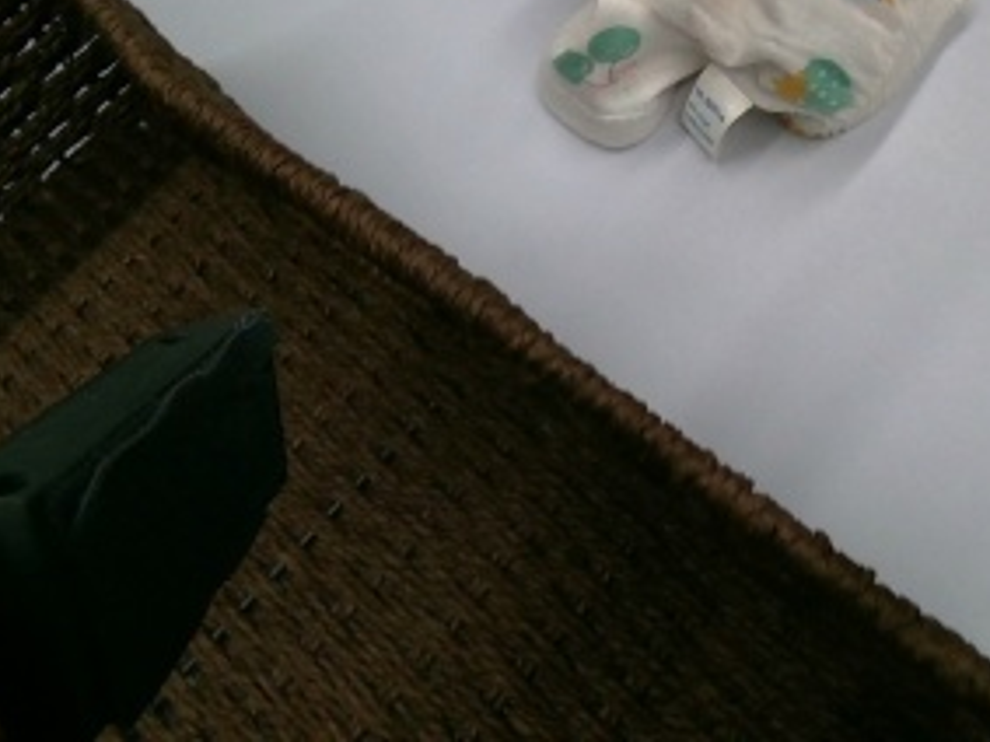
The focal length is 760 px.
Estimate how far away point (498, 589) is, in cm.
22.3
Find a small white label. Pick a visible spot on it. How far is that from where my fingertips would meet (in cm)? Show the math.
Where the fingertips would meet: pixel (662, 335), depth ≈ 11.2 cm
Small white label: pixel (715, 103), depth ≈ 25.3 cm
Ahead = object depth − fingertip depth = 25.3 − 11.2 = 14.1 cm
Right of the fingertips ≈ 3.0 cm
Down from the fingertips ≈ -7.5 cm
Total distance = √(ahead² + right² + down²) = √(14.1² + 3.0² + (-7.5)²) = 16.2 cm
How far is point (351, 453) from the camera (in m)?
0.242
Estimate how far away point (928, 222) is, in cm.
24.9
